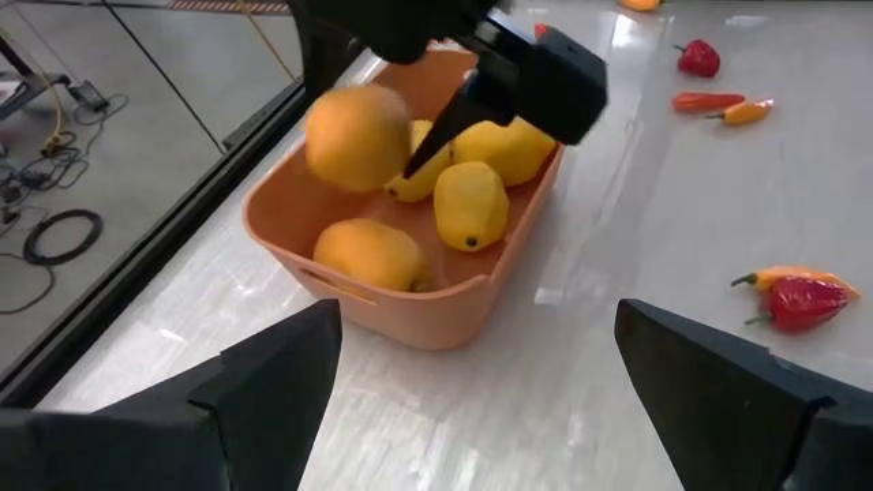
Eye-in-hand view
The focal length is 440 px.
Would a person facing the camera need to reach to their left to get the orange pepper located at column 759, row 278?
Yes.
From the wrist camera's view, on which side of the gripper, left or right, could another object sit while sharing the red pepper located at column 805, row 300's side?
Right.
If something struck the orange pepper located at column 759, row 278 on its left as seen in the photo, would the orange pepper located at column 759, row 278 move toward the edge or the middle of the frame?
The edge.
